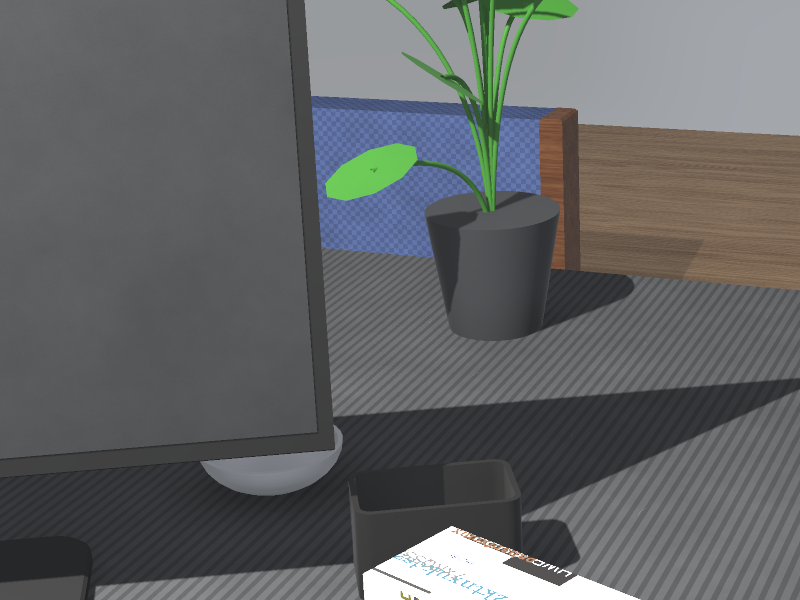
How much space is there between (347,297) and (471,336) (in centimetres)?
14.8

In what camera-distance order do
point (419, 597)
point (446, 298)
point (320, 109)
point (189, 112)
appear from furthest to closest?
point (320, 109), point (446, 298), point (189, 112), point (419, 597)

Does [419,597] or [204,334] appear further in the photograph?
[204,334]

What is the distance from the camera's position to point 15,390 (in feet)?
2.962

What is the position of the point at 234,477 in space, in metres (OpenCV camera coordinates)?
(-0.102, 0.109, 1.062)

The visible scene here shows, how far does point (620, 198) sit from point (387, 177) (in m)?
3.789

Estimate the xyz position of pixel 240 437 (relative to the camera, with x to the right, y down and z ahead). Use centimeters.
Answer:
(-8.5, 7.4, 92.4)

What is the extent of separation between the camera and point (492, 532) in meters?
0.948

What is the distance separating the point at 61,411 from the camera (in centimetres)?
90.9

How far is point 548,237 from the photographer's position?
130.3 centimetres

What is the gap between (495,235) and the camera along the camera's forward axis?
127.9 centimetres

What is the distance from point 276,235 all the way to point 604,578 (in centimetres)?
27.1

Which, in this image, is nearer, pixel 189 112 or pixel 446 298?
pixel 189 112

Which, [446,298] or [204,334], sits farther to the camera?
[446,298]

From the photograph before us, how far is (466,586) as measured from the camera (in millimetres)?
807

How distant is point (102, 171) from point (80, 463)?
0.162 meters

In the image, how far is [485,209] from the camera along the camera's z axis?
4.321ft

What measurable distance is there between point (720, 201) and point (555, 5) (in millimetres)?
3675

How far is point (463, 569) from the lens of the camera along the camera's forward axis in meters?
0.822

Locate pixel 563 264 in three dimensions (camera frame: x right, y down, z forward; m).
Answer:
(0.233, -0.051, 2.460)

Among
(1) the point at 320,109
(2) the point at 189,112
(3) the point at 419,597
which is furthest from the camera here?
(1) the point at 320,109

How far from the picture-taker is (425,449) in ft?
3.746

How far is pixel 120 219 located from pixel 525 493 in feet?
1.100
